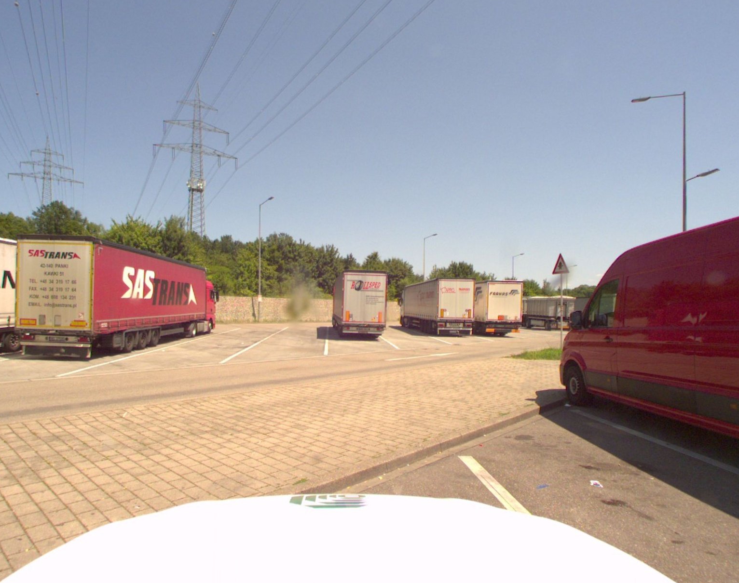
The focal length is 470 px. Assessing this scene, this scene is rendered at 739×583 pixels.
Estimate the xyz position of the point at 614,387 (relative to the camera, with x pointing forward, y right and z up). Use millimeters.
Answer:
(7148, 3478, -1397)

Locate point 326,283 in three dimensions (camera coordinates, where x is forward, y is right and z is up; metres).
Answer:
(59.38, -5.93, 0.97)

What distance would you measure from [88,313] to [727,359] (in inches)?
597

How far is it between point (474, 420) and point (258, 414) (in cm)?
302

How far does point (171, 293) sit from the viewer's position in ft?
70.6

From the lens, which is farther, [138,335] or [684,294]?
[138,335]

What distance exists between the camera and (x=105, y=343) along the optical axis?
51.5 feet

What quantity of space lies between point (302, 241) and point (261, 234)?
12486 millimetres

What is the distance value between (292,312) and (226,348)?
31622mm

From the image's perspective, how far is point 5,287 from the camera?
606 inches

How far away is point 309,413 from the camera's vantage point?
269 inches

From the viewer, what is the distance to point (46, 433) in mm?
5087

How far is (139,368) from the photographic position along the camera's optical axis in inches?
520

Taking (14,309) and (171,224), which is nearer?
(14,309)

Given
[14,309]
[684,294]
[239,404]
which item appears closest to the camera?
[684,294]

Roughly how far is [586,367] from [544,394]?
1018 millimetres

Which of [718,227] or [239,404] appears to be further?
[239,404]

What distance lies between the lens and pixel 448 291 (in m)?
32.7

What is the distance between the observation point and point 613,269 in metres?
7.48

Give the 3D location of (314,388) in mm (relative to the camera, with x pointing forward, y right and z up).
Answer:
(8787, -1112, -1836)

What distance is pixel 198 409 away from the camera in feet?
21.8

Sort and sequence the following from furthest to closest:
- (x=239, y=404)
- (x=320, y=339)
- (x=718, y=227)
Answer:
1. (x=320, y=339)
2. (x=239, y=404)
3. (x=718, y=227)

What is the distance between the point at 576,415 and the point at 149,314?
16.9m
